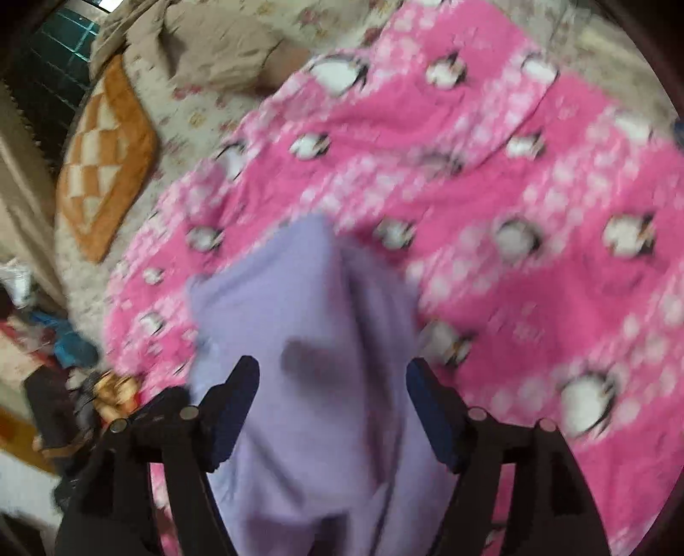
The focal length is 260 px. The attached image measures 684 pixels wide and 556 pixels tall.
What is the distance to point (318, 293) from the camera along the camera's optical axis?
0.173 metres

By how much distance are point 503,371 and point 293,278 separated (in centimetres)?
16.0

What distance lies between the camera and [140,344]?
0.468m

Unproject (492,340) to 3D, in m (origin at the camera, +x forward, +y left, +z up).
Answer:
(0.155, -0.112, -0.034)

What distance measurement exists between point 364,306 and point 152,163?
0.379 metres

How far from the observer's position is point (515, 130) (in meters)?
0.168

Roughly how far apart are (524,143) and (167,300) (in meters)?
0.548

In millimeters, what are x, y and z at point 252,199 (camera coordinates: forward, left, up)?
(284, 91, 108)

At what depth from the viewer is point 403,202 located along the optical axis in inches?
9.53

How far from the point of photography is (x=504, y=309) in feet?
0.521

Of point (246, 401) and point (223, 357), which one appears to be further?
point (223, 357)

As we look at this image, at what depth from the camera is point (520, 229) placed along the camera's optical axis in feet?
0.565

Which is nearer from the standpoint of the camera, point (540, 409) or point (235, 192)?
point (540, 409)

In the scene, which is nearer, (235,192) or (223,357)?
(223,357)

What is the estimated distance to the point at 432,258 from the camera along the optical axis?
225 mm

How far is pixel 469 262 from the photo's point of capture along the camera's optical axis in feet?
0.637

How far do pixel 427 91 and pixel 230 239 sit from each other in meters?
0.281

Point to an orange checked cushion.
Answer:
(104,158)
